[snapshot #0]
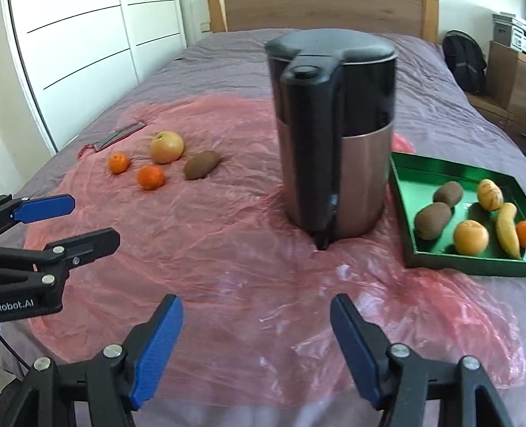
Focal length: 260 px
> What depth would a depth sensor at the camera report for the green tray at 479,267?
9 inches
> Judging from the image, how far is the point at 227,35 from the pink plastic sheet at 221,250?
62 inches
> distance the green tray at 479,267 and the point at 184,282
14 inches
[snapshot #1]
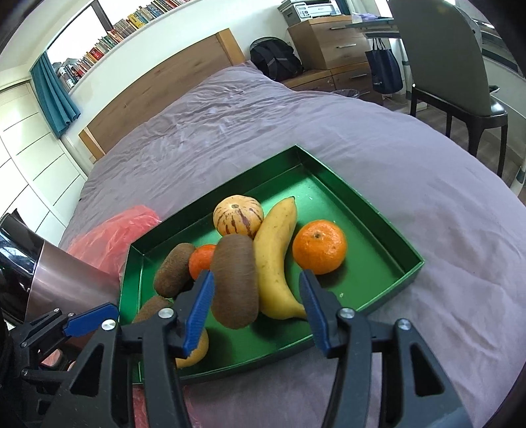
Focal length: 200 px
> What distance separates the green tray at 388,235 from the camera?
6 inches
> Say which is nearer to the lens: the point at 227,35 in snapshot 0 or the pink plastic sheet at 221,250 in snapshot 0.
The pink plastic sheet at 221,250 in snapshot 0
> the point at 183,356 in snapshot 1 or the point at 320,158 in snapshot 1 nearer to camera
The point at 183,356 in snapshot 1
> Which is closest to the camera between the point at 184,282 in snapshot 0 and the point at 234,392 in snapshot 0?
The point at 234,392 in snapshot 0
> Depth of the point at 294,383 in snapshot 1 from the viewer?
4 inches
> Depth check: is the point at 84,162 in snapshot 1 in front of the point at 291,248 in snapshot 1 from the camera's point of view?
Nope
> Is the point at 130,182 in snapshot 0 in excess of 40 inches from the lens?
Nope
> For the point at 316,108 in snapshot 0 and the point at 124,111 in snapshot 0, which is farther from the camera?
The point at 124,111 in snapshot 0
